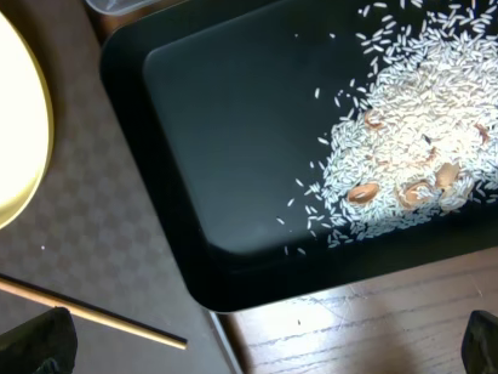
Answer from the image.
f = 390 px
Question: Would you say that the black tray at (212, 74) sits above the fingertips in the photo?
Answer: Yes.

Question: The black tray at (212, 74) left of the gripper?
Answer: Yes

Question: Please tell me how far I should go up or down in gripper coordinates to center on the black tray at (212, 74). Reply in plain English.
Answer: The gripper's vertical error to the black tray at (212, 74), expressed in its own frame, is 39 millimetres up.

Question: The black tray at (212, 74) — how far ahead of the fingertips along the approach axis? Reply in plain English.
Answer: The forward offset of the black tray at (212, 74) from the gripper's fingertips along the tool axis is 196 millimetres.

